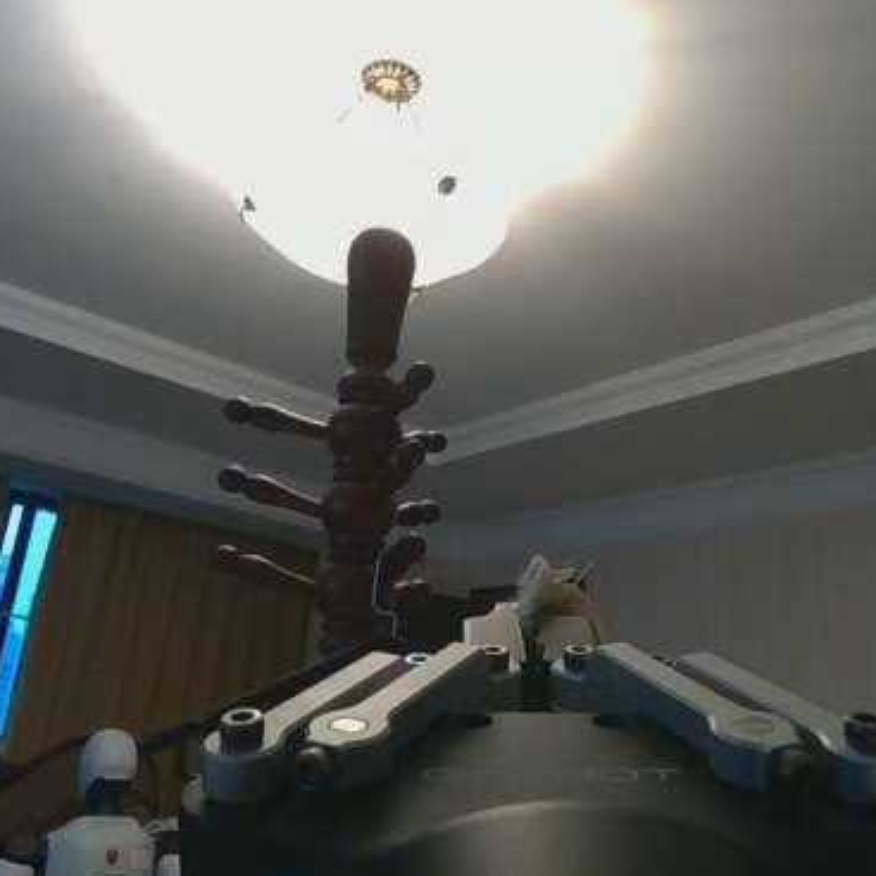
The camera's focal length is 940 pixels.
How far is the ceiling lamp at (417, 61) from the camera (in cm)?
212.1
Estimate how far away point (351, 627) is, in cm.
97.8
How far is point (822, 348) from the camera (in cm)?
300.4
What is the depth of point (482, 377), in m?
3.724
